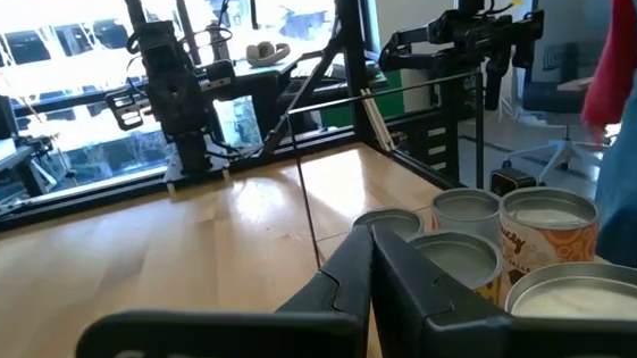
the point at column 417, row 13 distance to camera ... 279.0 centimeters
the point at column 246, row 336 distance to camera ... 3.6 centimeters
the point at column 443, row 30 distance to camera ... 87.3 centimeters
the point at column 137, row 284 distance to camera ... 44.7 centimeters
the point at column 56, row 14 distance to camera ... 267.5 centimeters
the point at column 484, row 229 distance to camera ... 29.7 centimeters
